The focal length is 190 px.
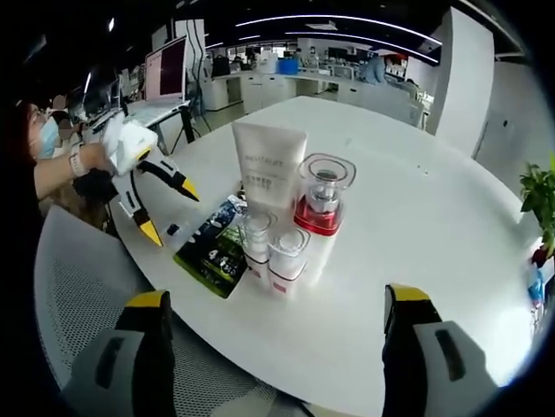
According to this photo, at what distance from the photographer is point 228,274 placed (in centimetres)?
23.2

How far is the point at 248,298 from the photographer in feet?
0.694

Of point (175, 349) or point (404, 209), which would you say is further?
point (404, 209)

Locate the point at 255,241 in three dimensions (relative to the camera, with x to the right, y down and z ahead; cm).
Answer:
(-1.7, 2.6, 14.6)

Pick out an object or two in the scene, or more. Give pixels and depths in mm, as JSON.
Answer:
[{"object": "white round counter", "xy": [421, 227], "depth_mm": 281}]

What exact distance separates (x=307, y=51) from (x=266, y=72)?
2496mm

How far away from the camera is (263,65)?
222.9 centimetres

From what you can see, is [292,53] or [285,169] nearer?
[285,169]

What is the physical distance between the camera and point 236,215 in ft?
1.013

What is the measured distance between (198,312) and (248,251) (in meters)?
0.123

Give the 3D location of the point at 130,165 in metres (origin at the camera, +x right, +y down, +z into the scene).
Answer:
(-0.193, -0.057, 0.183)

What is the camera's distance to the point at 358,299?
0.668 feet

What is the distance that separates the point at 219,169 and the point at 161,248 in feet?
0.749

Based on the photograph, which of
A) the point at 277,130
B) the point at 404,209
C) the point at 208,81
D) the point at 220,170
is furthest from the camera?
the point at 208,81

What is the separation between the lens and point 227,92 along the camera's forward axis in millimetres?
3075

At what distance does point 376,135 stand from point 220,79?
10.940ft

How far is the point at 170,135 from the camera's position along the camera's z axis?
1645 mm

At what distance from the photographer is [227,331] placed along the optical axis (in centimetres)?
18.0
